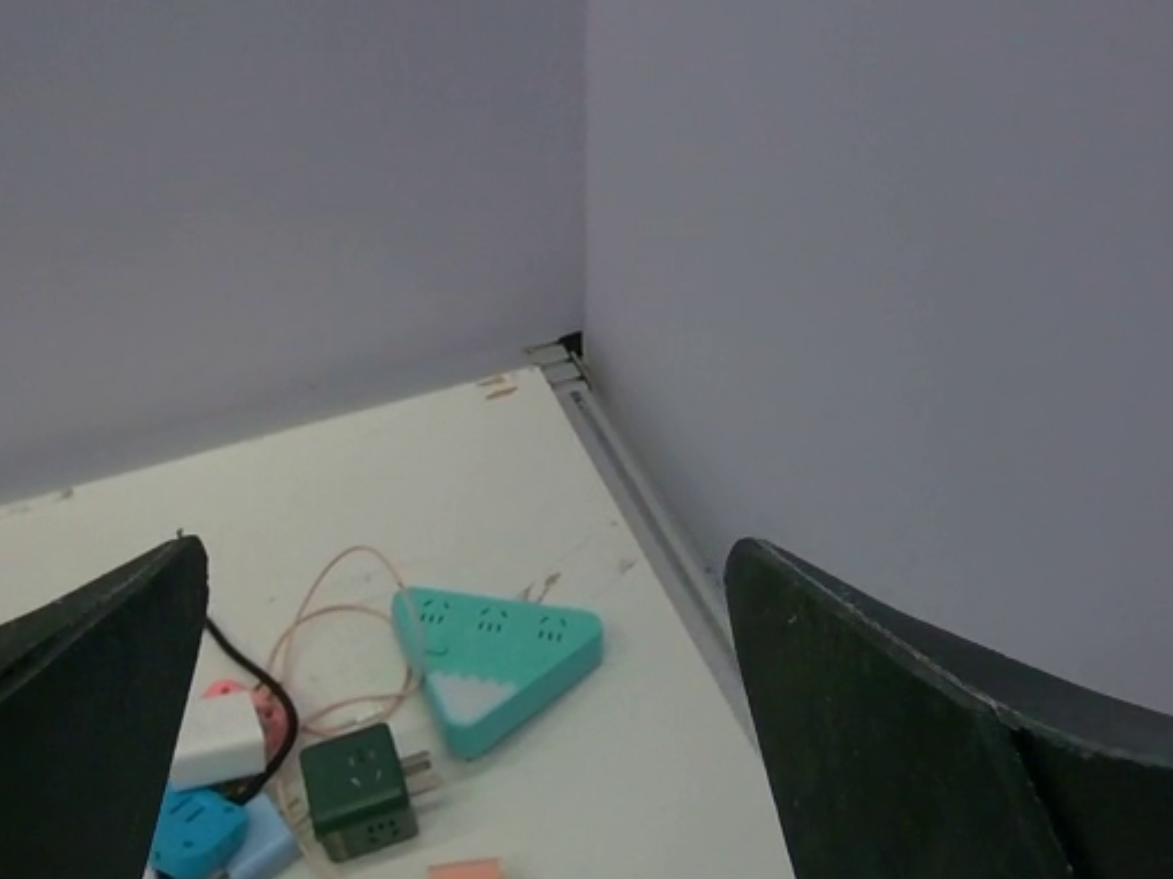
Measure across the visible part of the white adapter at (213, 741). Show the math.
Physical size ≈ 5.4 cm
Edge pixels: (206, 698), (220, 782)
Apparent size = √((220 - 206)² + (782 - 698)²) = 85 px
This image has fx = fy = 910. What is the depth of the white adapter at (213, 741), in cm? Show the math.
Distance from the camera = focal length · physical size / apparent size = 910 · 5.4 / 85 = 57.8 cm
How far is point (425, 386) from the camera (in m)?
0.86
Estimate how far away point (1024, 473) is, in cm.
37.4
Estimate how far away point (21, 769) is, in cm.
9.0
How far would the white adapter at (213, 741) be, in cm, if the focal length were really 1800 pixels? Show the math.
Distance from the camera = focal length · physical size / apparent size = 1800 · 5.4 / 85 = 114.4 cm
